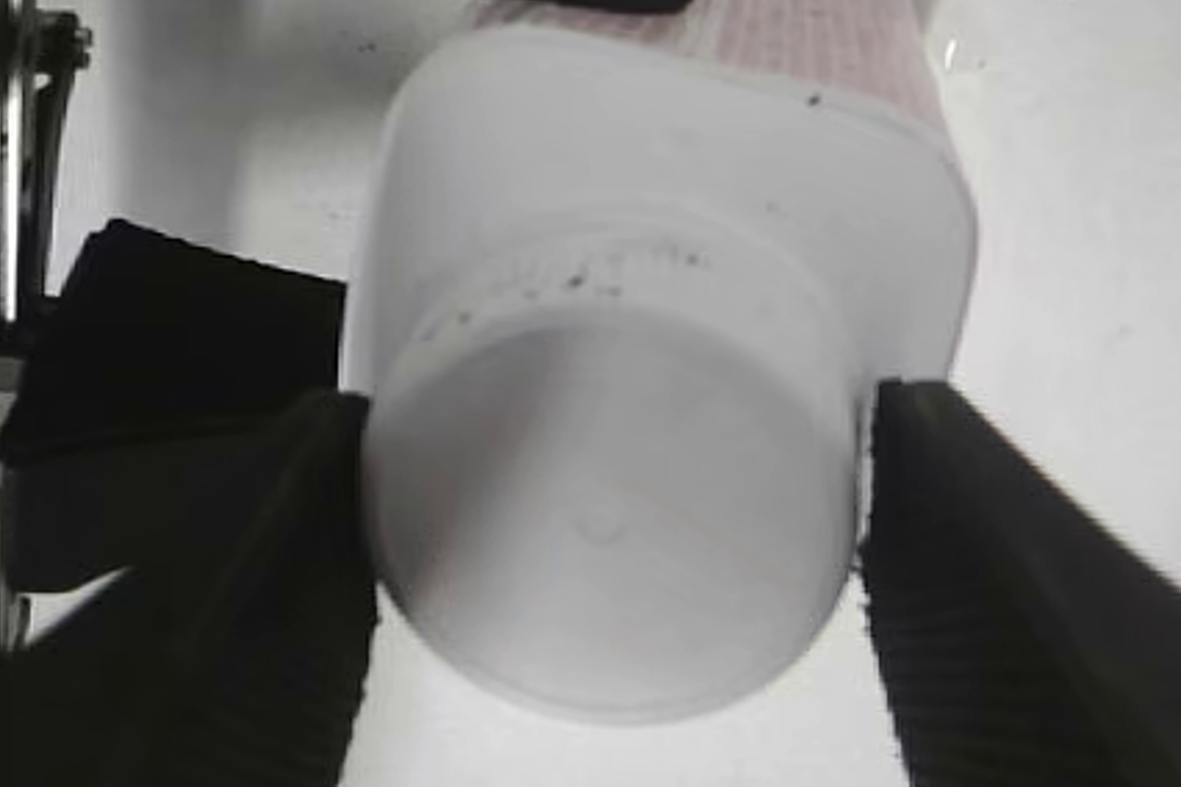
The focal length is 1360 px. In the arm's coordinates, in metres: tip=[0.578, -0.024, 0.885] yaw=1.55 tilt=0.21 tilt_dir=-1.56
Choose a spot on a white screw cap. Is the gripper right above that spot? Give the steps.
White screw cap: pixel (611, 516)
Where the gripper would land: (625, 487)
Gap right in the picture: about 0.003 m
Gap up in the picture: about 0.010 m (measured parallel to the ground, though from here the point appears below the landing spot)
Picture right, in the arm's axes = (cos(yaw), sin(yaw)) = (cos(1.55), sin(1.55)) = (0.021, 1.000)
Picture up, in the arm's axes = (-sin(yaw), cos(yaw)) = (-1.000, 0.021)
Move = gap right * picture right + gap up * picture up = 0.003 * (0.021, 1.000) + 0.010 * (-1.000, 0.021) = (-0.010, 0.003) m
Goal = tip + move = (0.578, -0.024) + (-0.010, 0.003) = (0.568, -0.021) m
Distance to move = sqrt((-0.010)^2 + 0.003^2) = 0.010 m
Lined up (within 0.02 m)? 0.010 < 0.02, so yes
